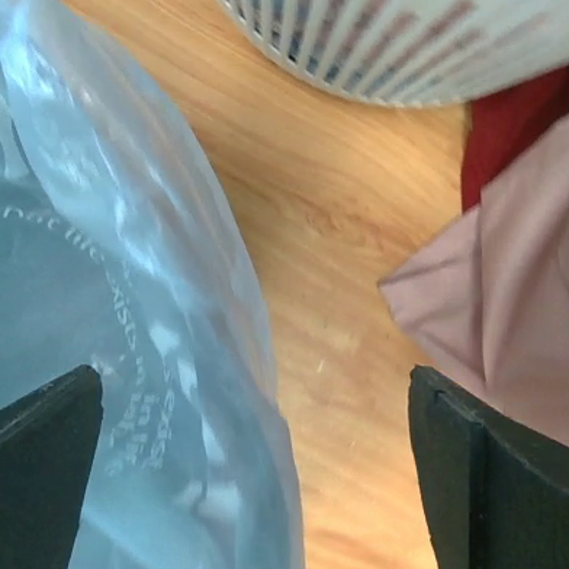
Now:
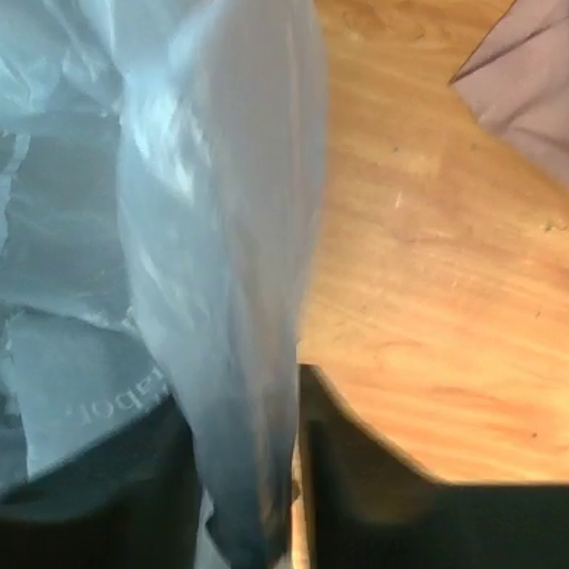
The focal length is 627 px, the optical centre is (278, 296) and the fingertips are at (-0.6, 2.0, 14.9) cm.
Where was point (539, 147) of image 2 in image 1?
[436, 348]
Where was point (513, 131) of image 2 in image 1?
[419, 332]
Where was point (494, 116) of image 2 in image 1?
[406, 317]
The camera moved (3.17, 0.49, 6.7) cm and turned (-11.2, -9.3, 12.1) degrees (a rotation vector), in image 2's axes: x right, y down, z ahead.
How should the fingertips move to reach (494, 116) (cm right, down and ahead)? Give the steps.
In image 1: (406, 317)
Lens distortion: small
Without the rotation = (406, 317) rotated by (11.2, 9.3, -12.1) degrees = (508, 152)
Shift in y = 152 - 116 = 36 px
Pixels from centre = 152 - 296 = -144 px
Depth = (focal length × move down - pixels from centre × move ahead) / shift = (627 × 0.49 - (-144) × 6.7) / 36 = (307.23 - (-964.8)) / 36 = 1272.03 / 36 = 35.3 cm
Right of the camera = (x - centre x) × depth / focal length = (494 - 278) × 35.3 / 627 = 12.2 cm
Down from the camera = (y - centre y) × depth / focal length = (116 - 296) × 35.3 / 627 = -10.1 cm
From the fingertips = (right, down, depth) - fingertips = (12.2, -10.1, 35.3) - (-0.6, 2.0, 14.9) = (12.8, -12.1, 20.4) cm
Between the fingers? no
